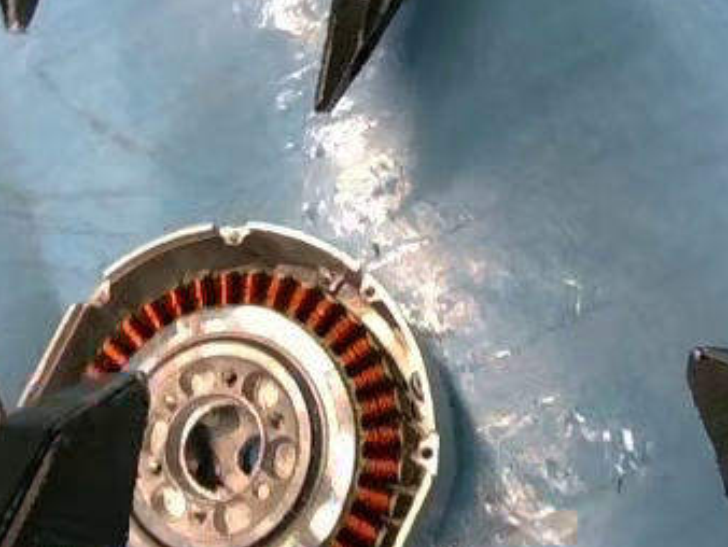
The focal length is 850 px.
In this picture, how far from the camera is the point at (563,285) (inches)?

7.2 in

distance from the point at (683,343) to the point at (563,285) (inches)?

1.1 in

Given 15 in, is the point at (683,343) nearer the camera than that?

yes

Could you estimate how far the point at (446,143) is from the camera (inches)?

7.7 in

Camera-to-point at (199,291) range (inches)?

7.1 in

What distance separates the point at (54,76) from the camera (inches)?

9.0 in

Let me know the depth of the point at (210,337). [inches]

6.9 in

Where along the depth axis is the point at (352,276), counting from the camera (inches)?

6.8 in

